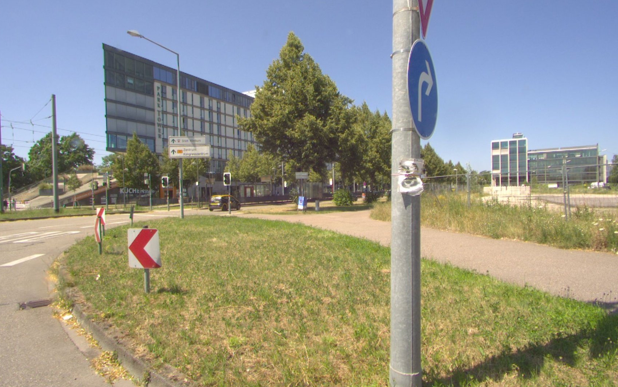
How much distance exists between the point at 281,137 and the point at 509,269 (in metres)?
22.6

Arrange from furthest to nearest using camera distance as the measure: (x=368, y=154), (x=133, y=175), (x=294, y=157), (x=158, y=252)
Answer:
(x=133, y=175) → (x=368, y=154) → (x=294, y=157) → (x=158, y=252)

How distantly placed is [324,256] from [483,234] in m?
6.14

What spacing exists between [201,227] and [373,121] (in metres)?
37.5

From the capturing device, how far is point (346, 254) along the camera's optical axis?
7784mm

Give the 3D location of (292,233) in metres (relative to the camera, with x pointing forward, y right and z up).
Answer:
(12.15, -0.56, -1.31)

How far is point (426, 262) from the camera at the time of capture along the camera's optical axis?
23.2ft

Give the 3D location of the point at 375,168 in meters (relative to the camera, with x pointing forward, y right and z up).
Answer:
(49.00, 9.12, 3.32)

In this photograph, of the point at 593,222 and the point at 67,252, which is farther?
the point at 593,222

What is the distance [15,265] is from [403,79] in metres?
8.80

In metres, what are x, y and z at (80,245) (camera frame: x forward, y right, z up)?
(9.01, -5.90, -1.29)

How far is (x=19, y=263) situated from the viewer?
753 cm

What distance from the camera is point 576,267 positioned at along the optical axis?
265 inches

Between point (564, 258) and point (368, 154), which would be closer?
point (564, 258)

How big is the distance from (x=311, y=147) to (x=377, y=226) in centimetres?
1358

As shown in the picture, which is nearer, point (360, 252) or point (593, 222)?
point (360, 252)

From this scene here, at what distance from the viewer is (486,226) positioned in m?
11.2

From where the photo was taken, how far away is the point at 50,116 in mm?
26578

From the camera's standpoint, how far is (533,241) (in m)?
9.56

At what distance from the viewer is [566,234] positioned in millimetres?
8809

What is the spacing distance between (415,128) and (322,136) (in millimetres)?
25475

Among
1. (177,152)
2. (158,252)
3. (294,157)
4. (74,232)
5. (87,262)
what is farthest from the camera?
(294,157)

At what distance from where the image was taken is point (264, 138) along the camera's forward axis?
1352 inches
